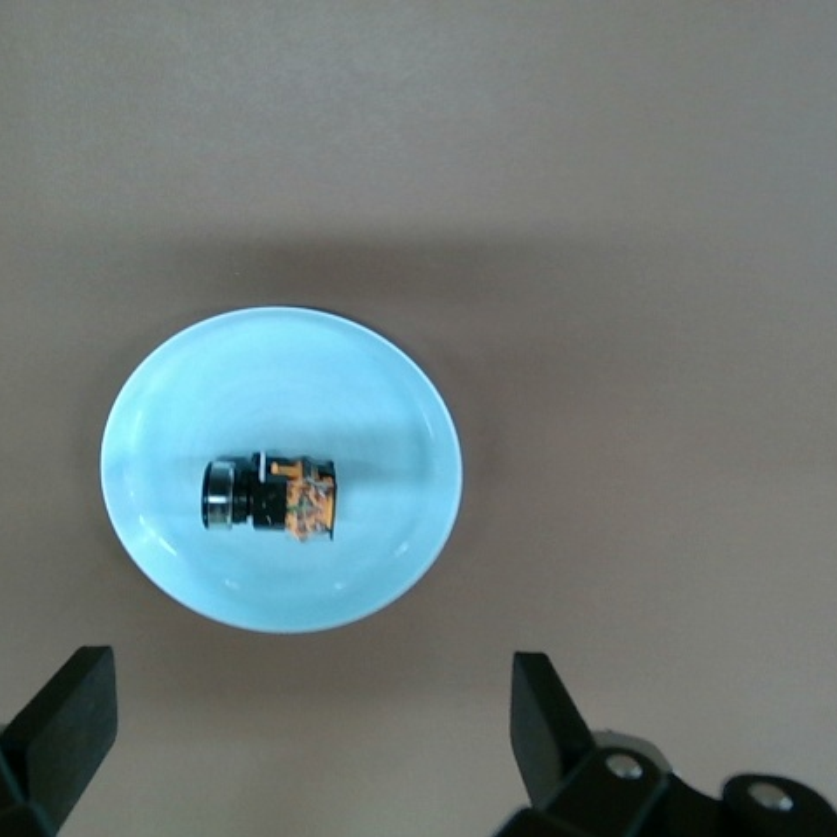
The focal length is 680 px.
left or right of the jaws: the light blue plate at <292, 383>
left
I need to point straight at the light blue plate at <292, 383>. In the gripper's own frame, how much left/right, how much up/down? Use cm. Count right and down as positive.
(-2.4, -5.8)
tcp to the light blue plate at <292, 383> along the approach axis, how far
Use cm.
19.1
